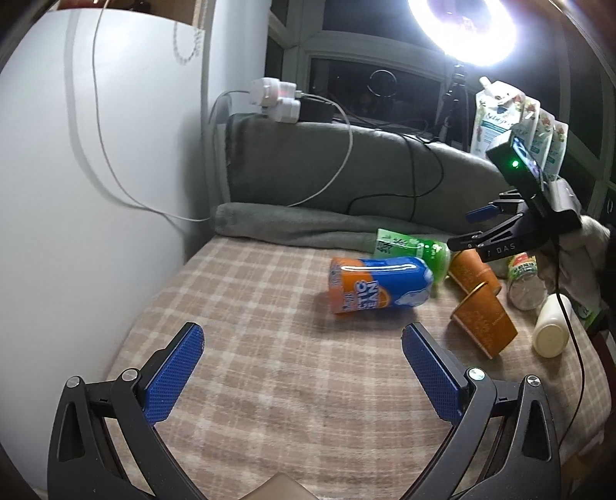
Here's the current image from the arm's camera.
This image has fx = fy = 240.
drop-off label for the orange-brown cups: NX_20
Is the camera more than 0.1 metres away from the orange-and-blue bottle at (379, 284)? yes
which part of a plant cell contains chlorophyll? The chloroplasts
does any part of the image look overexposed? Yes, the ring light at the top is blown out to white.
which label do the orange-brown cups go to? The orange-brown cups go to NX_20.
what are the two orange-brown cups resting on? A checked cloth
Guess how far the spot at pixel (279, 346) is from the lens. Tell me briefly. The camera is 0.231 metres from the spot at pixel (279, 346).
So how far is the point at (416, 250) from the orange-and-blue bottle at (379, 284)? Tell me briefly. Looks like 0.103 metres.
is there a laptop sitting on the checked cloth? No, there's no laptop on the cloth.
